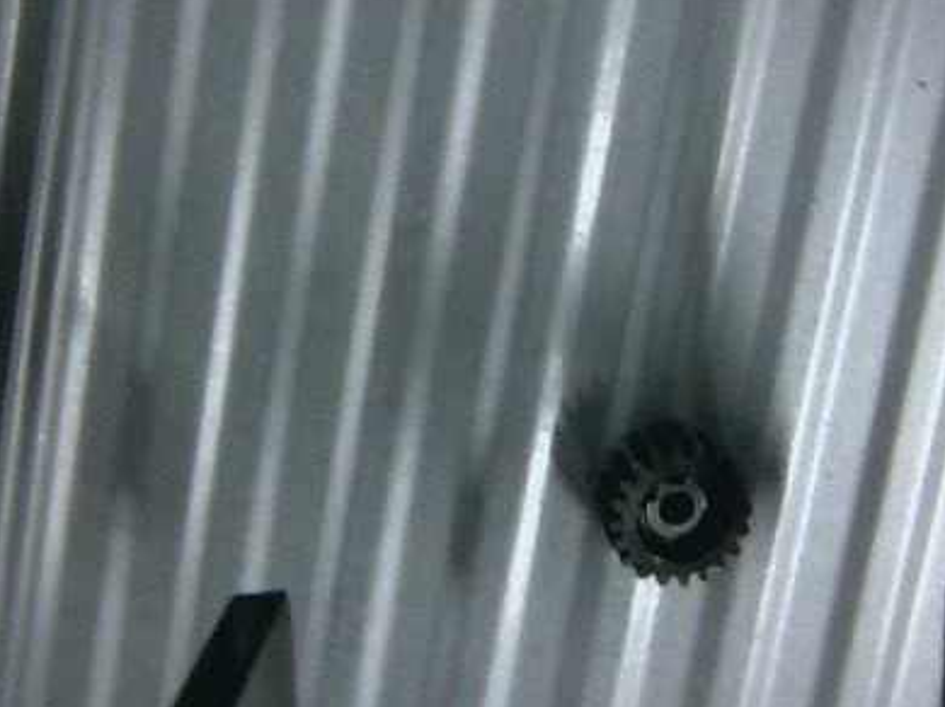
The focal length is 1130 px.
tool-frame move to the small black bearing gear ... 0.9 cm right, 1.6 cm up, 0.7 cm forward.
